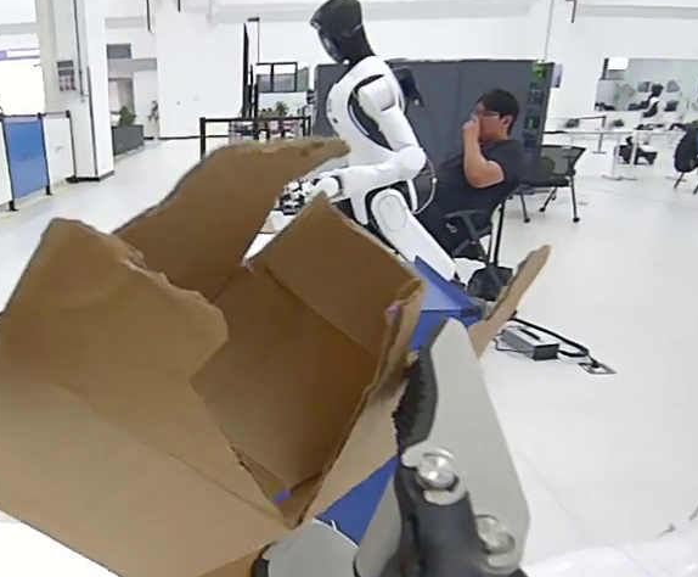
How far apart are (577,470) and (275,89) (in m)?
6.11

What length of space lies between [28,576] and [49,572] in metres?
0.02

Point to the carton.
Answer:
[157, 404]

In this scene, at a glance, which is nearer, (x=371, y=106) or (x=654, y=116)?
(x=371, y=106)

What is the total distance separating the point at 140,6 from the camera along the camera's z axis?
728.7 centimetres

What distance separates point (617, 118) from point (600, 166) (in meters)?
0.57

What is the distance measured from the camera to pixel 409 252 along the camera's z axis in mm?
2537

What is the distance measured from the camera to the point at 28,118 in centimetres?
620.4

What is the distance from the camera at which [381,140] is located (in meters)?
2.34

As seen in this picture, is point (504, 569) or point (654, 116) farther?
point (654, 116)

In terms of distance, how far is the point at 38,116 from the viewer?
20.801 ft

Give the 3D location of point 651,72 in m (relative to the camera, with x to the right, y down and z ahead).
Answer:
(3.465, -2.519, 7.915)

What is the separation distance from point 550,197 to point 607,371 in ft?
14.19

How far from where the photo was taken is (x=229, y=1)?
292.18 inches

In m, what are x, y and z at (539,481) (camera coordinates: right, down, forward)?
(0.588, 0.608, 2.004)

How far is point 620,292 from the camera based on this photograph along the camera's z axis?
404.0 centimetres

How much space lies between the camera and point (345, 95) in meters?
2.36
